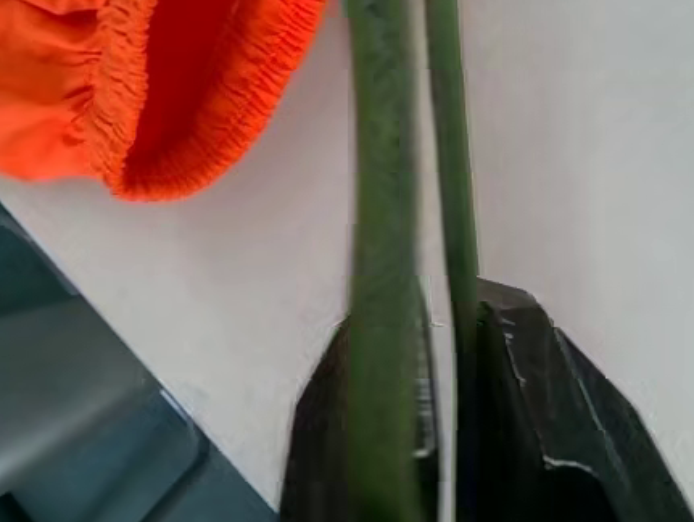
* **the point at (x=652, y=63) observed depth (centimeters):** 17.0
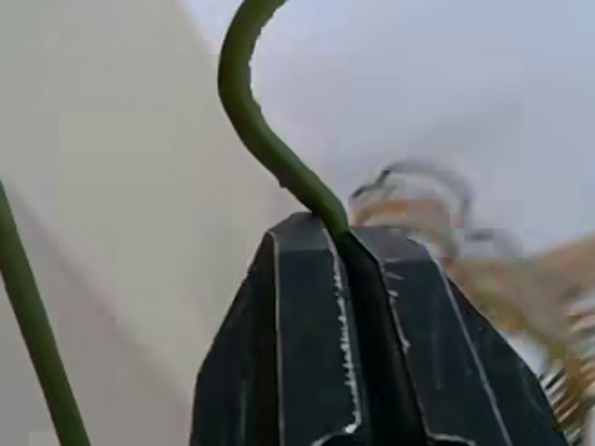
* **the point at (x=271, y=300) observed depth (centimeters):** 7.3
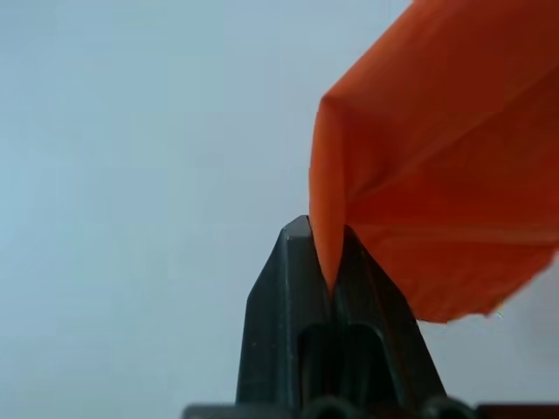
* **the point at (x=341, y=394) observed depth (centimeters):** 6.2
